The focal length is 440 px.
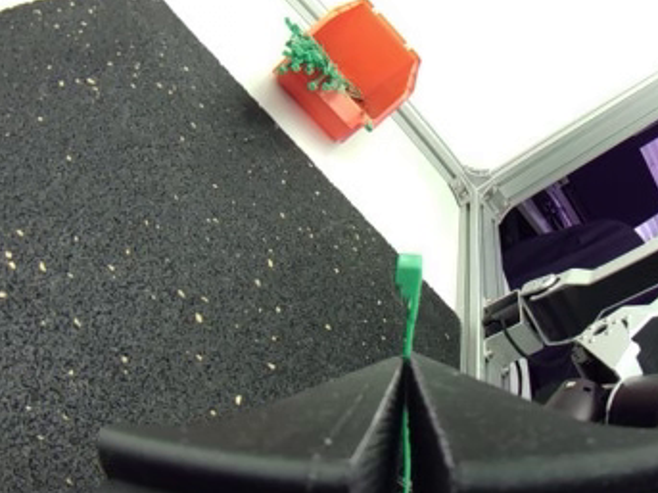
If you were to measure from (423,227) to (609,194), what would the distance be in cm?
156.3

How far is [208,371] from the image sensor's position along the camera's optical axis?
0.265 metres

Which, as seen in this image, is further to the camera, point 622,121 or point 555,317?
point 622,121

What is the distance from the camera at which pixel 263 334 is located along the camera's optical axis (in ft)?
1.029

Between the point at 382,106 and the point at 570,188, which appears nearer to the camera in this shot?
the point at 382,106

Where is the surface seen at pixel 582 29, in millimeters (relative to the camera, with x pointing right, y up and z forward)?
(433, 394, 608)

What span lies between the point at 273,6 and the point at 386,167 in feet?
1.096

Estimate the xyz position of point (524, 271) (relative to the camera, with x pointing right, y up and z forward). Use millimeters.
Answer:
(492, -64, 1020)

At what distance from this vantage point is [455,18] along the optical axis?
67.3 centimetres

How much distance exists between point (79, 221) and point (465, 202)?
0.697 meters

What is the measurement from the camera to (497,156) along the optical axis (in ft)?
2.624

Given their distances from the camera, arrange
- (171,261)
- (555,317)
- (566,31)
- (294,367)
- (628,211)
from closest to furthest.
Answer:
(171,261), (294,367), (555,317), (566,31), (628,211)

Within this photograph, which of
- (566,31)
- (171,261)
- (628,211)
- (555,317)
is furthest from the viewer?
(628,211)

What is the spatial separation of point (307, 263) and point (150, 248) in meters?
0.153

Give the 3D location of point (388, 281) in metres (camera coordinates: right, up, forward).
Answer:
(0.065, -0.038, 0.472)

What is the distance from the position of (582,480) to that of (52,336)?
24.6 centimetres

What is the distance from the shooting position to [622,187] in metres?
1.644

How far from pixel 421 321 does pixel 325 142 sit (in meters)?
0.250

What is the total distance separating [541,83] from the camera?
690 mm

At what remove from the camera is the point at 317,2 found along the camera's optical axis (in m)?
0.700

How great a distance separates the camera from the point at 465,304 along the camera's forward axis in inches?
22.63

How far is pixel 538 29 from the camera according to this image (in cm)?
63.7

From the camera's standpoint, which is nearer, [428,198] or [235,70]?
[235,70]
